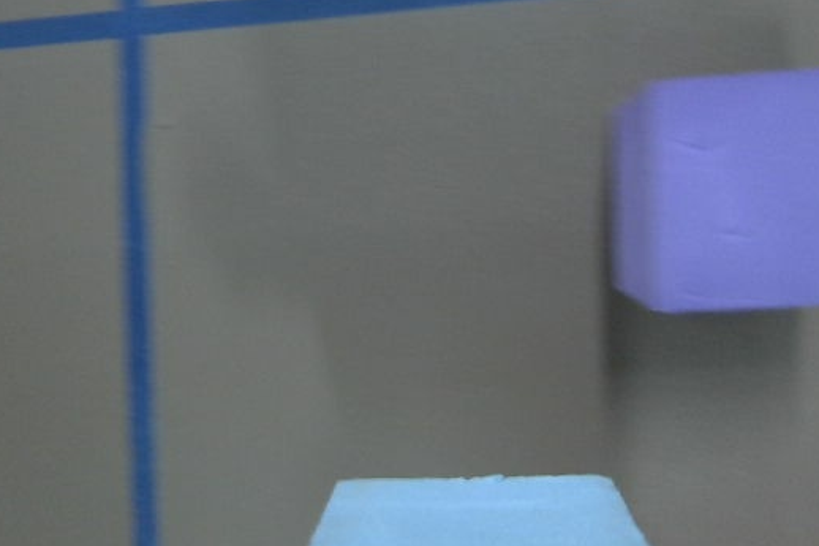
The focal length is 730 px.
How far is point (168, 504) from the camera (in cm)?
26.4
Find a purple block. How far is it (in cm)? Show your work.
Pixel: (762, 181)
Edge pixels: (756, 73), (764, 307)
Size in the image = √((764 - 756)² + (307 - 73)²) = 234 px
Actual size ≈ 5.9 cm
Depth = focal length · actual size / size in the image = 730 · 5.9 / 234 = 18.4 cm
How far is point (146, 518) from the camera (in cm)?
26.6
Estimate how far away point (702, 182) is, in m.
0.184
